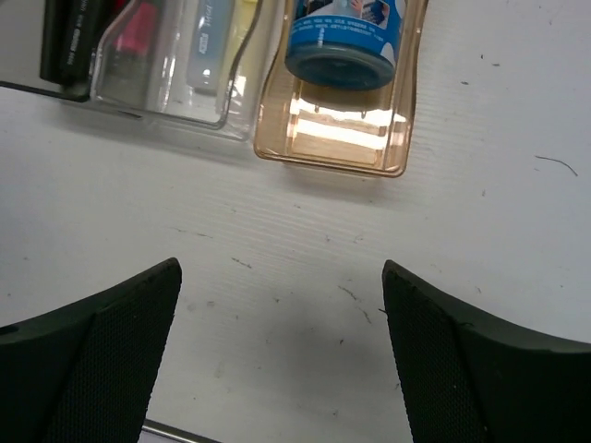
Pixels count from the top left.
[request] how far away is the tan bin @ <332, 162> from the camera in this shot
[reply] 25.1 cm.
[request] Please give distance of pixel <388, 48> from the tan bin @ <332, 162>.
[reply] 8.3 cm.
[request] Find the distance between pixel <369, 152> and the camera.
[reply] 24.7 cm.
[request] When you look at this picture and think about how far things are from the camera, which would you say is nearer, pixel <10, 317> or pixel <388, 48>?
[reply] Pixel <388, 48>.
[request] Work out how far pixel <194, 287> is from the camera's viewpoint.
[reply] 27.2 cm.
[request] I'm wondering how far pixel <394, 202> is from pixel <313, 196>.
[reply] 5.6 cm.
[request] What depth would a depth sensor at the camera report for pixel <313, 196>?
[reply] 25.5 cm.
[request] Please report the distance between the lens and pixel <128, 233>.
[reply] 27.5 cm.
